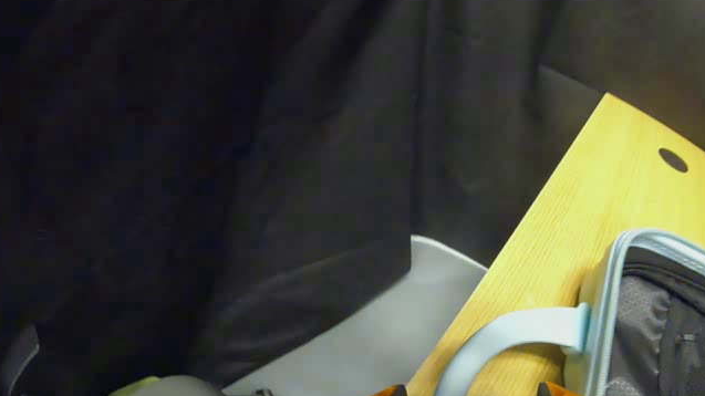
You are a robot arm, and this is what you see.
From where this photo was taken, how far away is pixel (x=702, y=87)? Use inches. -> about 12.9 in
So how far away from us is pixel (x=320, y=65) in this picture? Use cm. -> about 51.2 cm
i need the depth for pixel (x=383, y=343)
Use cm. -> about 67.1 cm
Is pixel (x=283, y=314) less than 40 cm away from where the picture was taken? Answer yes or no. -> no
